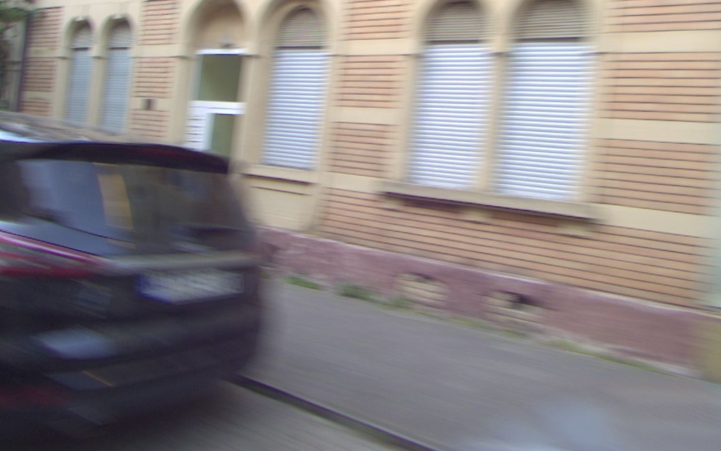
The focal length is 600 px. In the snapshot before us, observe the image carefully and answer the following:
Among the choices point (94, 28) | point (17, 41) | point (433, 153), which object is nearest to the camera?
point (433, 153)

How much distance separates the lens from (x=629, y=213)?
5.60m

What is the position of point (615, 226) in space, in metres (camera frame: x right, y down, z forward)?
(2.46, 0.01, 5.65)

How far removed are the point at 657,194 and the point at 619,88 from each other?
1.05m

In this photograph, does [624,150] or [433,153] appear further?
[433,153]

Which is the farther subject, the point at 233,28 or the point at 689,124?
the point at 233,28

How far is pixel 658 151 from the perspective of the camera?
5.44 metres

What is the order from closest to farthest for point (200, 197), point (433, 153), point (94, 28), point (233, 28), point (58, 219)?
point (58, 219)
point (200, 197)
point (433, 153)
point (233, 28)
point (94, 28)

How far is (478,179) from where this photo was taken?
21.2ft

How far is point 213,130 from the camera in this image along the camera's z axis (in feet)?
30.7

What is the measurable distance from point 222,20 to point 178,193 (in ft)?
19.2

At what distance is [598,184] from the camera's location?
573 centimetres

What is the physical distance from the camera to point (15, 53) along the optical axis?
1184 centimetres

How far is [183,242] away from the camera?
9.98ft

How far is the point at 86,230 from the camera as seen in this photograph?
2.83 metres

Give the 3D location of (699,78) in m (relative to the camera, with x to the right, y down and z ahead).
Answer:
(3.08, -1.28, 5.22)

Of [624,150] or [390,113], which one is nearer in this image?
[624,150]

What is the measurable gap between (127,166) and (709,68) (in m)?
4.93

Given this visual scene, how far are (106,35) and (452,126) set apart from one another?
268 inches

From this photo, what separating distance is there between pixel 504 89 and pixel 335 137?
224 cm

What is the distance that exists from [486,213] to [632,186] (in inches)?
59.5

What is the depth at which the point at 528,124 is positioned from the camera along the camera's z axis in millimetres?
6336

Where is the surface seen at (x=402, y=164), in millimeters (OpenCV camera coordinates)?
(503, -686, 7009)
